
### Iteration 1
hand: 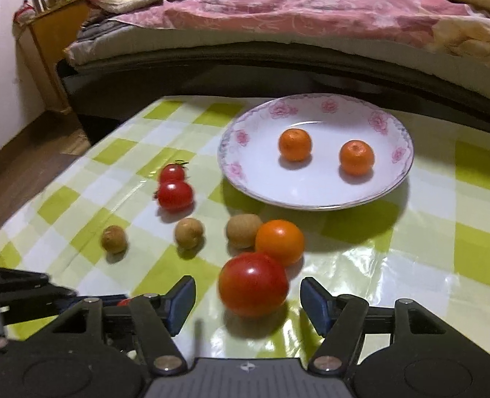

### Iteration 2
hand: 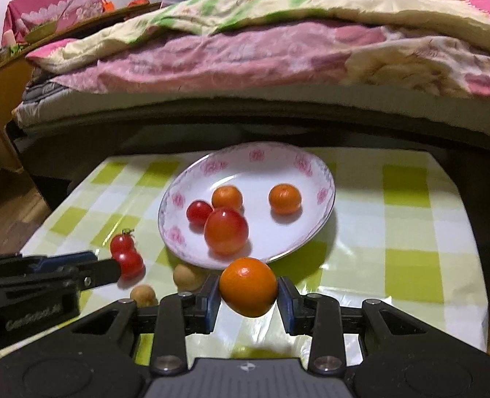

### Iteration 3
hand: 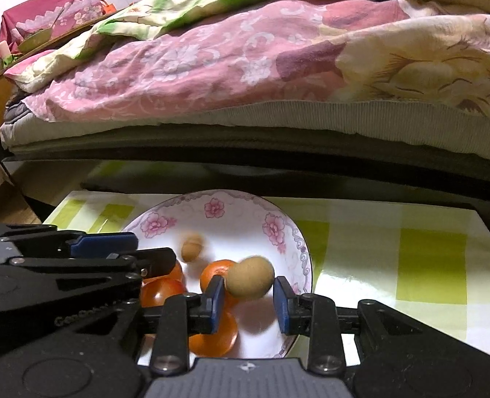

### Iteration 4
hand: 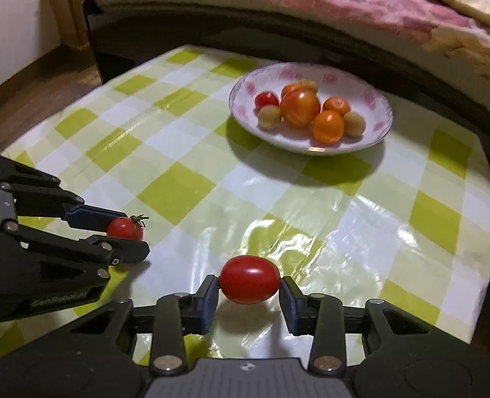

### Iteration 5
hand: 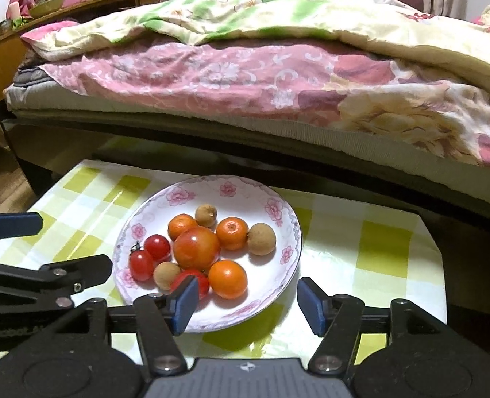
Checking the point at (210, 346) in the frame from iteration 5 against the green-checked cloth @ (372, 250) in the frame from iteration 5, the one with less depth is the point at (210, 346) in the frame from iteration 5.
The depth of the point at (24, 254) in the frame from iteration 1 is 9.5 inches.
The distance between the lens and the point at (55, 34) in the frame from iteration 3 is 44.2 inches.
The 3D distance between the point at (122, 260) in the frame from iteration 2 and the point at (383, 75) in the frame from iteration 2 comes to 12.8 inches.
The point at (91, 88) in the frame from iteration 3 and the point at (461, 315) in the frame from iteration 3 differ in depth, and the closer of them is the point at (461, 315) in the frame from iteration 3.
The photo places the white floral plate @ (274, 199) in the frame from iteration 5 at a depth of 11.0 inches.
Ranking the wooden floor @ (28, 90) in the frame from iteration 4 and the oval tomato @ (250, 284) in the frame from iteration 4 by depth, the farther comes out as the wooden floor.
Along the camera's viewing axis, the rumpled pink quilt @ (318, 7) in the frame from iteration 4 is 10.8 inches out.
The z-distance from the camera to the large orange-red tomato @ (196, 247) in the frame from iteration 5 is 9.0 inches.
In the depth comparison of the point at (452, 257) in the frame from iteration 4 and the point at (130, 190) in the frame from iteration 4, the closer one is the point at (452, 257) in the frame from iteration 4.
